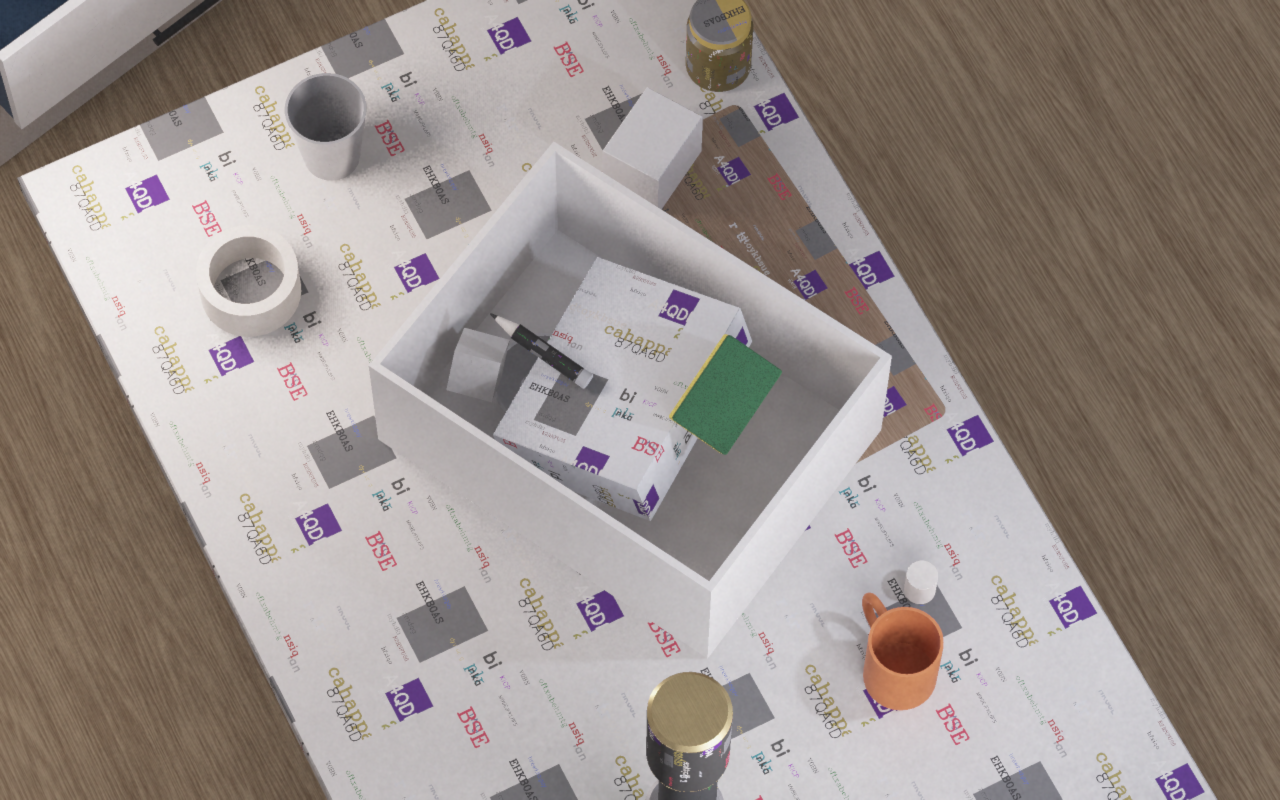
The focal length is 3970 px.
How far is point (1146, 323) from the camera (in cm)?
475.7
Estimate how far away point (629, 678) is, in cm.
383.7
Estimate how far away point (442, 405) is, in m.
3.771
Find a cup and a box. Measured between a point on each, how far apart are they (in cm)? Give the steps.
Cup: at (327, 124), depth ~ 407.4 cm
Box: at (626, 390), depth ~ 382.8 cm
Difference in the image plane ~ 41.2 cm
Depth difference = 407.4 - 382.8 = 24.6 cm
Straight-line distance = sqrt(difference in the image plane**2 + depth difference**2) = sqrt(41.2**2 + 24.6**2) = 48.0 cm
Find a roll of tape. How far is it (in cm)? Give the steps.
Position in the image: (240, 249)
Opposite edges: (238, 226), (259, 335)
Span in the image = sqrt((259 - 238)**2 + (335 - 226)**2) = 111 px
Real span ~ 11.2 cm
Distance = focal length * real span / span in the image = 3970 * 11.2 / 111 = 400.6 cm
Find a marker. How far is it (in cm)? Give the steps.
Position in the image: (545, 352)
Opposite edges: (490, 313), (588, 382)
Span in the image = sqrt((588 - 490)**2 + (382 - 313)**2) = 120 px
Real span ~ 11.7 cm
Distance = focal length * real span / span in the image = 3970 * 11.7 / 120 = 387.1 cm
